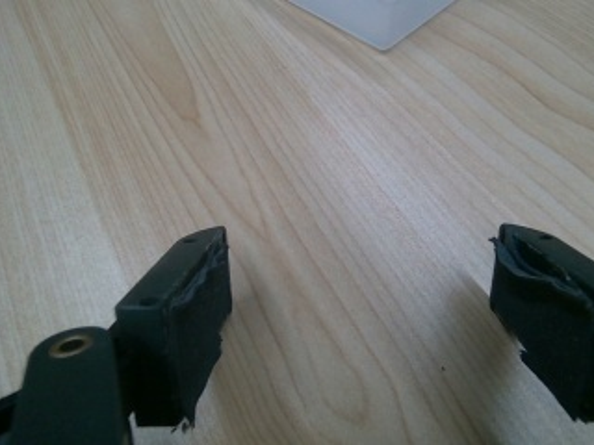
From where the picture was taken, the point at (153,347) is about 0.062 meters away.
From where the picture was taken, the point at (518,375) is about 0.091 meters away.
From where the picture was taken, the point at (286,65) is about 0.152 meters away.
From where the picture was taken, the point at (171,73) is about 0.153 meters away.
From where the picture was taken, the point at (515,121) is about 0.131 meters away.
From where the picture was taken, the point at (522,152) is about 0.124 meters away.
